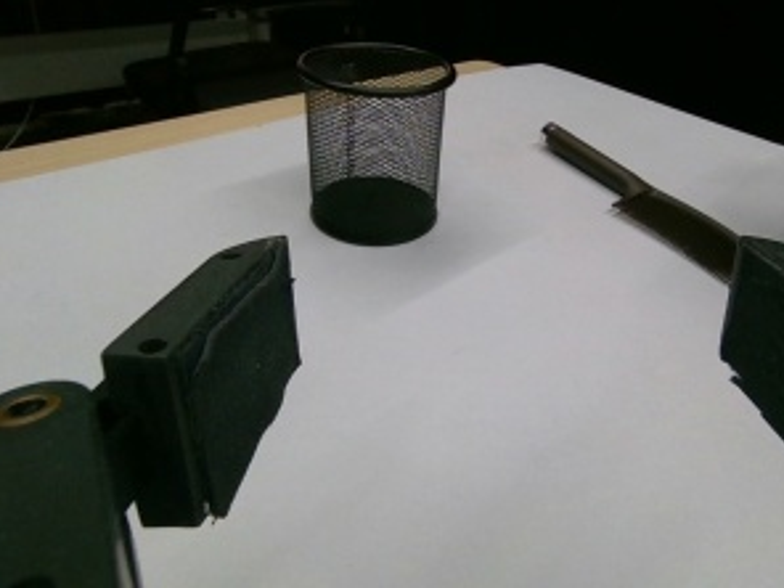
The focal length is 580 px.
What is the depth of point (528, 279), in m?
0.34
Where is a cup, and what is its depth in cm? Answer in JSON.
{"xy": [390, 131], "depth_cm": 31.4}
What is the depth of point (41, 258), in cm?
31.1
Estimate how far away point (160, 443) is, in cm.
7.0
